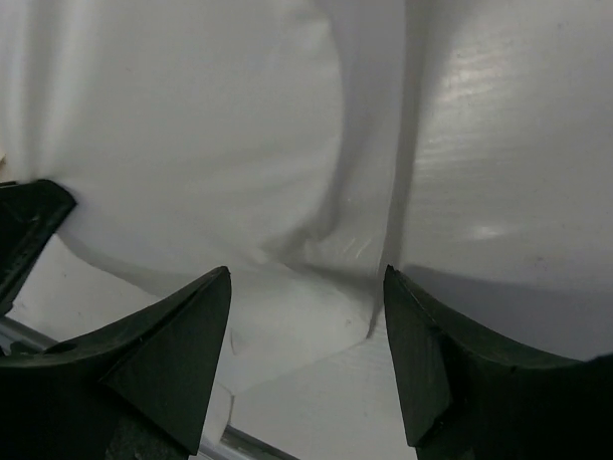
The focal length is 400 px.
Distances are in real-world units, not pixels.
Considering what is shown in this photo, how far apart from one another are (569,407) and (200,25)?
18.4cm

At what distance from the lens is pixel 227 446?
0.851 feet

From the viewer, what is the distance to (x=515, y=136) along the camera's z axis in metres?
0.115

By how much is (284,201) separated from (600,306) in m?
0.117

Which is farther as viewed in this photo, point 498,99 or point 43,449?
point 498,99

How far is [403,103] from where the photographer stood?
0.445 feet

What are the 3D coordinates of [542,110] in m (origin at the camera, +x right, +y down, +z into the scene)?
(0.067, -0.034, 0.110)

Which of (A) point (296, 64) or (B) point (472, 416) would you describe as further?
(A) point (296, 64)

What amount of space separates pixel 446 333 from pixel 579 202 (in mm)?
61

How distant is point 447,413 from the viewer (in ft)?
0.236

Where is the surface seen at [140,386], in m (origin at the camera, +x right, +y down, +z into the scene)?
(-0.032, 0.030, 0.077)

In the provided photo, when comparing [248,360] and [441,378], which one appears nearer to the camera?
[441,378]

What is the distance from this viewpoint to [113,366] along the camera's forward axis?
6.7 cm

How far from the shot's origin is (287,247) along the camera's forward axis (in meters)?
0.178

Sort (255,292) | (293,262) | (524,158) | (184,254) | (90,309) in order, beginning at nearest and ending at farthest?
(524,158) → (293,262) → (255,292) → (184,254) → (90,309)

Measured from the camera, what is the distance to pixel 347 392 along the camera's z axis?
0.595 ft

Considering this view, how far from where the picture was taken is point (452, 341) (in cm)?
7.9

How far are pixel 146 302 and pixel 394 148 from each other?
228 millimetres

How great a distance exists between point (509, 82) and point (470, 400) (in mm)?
94

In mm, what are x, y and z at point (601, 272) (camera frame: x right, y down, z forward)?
(84, 12, 108)

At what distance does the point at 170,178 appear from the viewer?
0.210m

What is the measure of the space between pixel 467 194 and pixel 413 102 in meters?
0.036

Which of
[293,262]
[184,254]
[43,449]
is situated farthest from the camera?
[184,254]
